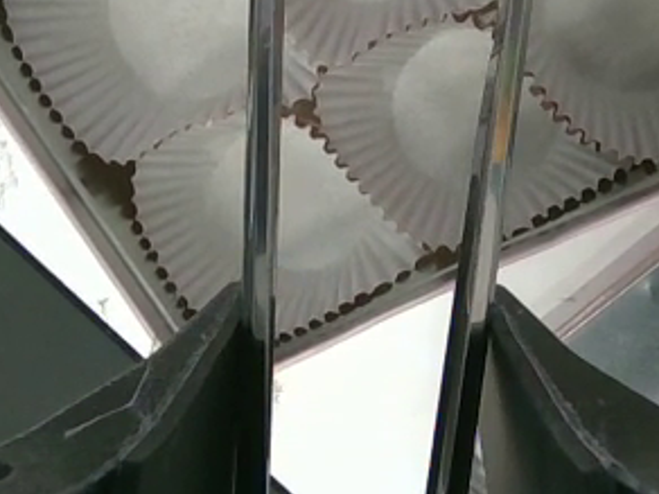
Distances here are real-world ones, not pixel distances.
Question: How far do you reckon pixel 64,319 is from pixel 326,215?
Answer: Roughly 10.5 cm in a straight line.

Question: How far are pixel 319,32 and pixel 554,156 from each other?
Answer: Somewhere around 6.9 cm.

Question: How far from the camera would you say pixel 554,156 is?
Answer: That's 22.4 cm.

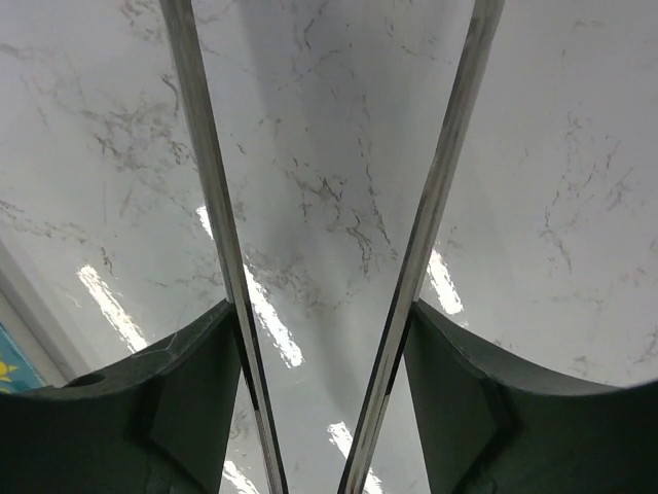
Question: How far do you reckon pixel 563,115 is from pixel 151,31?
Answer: Roughly 15.4 cm in a straight line.

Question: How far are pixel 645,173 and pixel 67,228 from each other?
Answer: Somewhere around 23.6 cm.

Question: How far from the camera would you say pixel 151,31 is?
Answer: That's 14.3 cm.

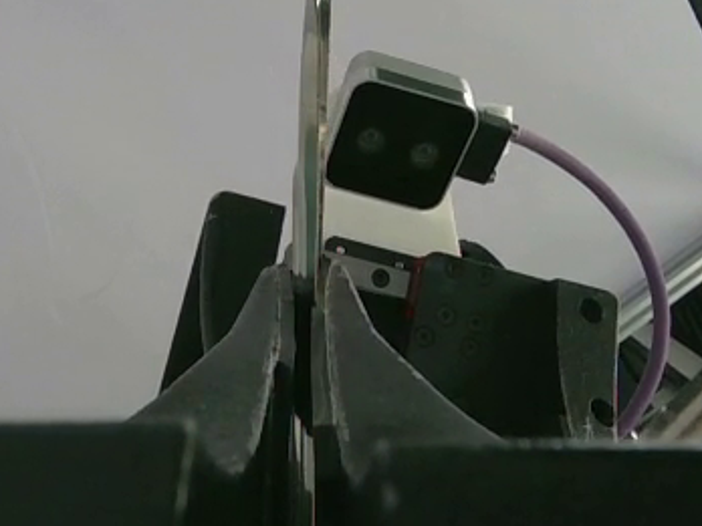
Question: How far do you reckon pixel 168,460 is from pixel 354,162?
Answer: Roughly 22.6 cm in a straight line.

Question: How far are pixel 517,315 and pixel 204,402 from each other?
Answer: Somewhere around 17.8 cm.

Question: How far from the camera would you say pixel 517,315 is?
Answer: That's 25.0 cm.

